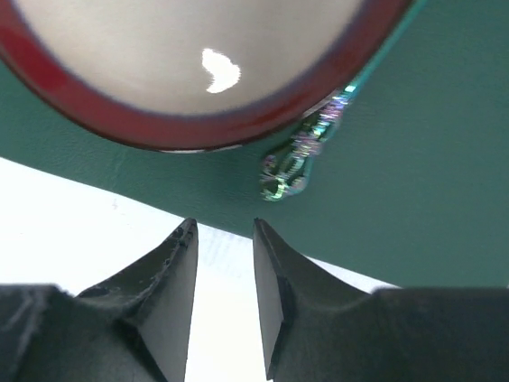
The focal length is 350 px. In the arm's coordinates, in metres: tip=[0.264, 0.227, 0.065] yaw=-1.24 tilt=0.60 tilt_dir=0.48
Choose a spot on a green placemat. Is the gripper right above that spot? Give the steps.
Green placemat: at (406, 204)
Where the gripper would land: (234, 195)
Error right in the image ≈ 0.089 m
Error up in the image ≈ -0.001 m
Image right, in the arm's axes = (cos(yaw), sin(yaw)) = (cos(-1.24), sin(-1.24)) = (0.325, -0.946)
Image up, in the arm's axes = (-sin(yaw), cos(yaw)) = (0.946, 0.325)
Move = error right × image right + error up × image up = 0.089 × (0.325, -0.946) + (-0.001) × (0.946, 0.325) = (0.028, -0.085) m
New position = tip + move = (0.264, 0.227) + (0.028, -0.085) = (0.292, 0.142) m
Distance to move = √(0.028² + (-0.085)²) = 0.089 m
Lined up (within 0.02 m)? 0.089 ≥ 0.02, so no
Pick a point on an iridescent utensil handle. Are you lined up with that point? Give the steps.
Iridescent utensil handle: at (286, 166)
Where the gripper would land: (234, 195)
Error right in the image ≈ 0.027 m
Error up in the image ≈ 0.017 m
Image right, in the arm's axes = (cos(yaw), sin(yaw)) = (cos(-1.24), sin(-1.24)) = (0.325, -0.946)
Image up, in the arm's axes = (-sin(yaw), cos(yaw)) = (0.946, 0.325)
Move = error right × image right + error up × image up = 0.027 × (0.325, -0.946) + 0.017 × (0.946, 0.325) = (0.025, -0.020) m
New position = tip + move = (0.264, 0.227) + (0.025, -0.020) = (0.289, 0.207) m
Distance to move = √(0.025² + (-0.020)²) = 0.032 m
Lined up (within 0.02 m)? 0.032 ≥ 0.02, so no
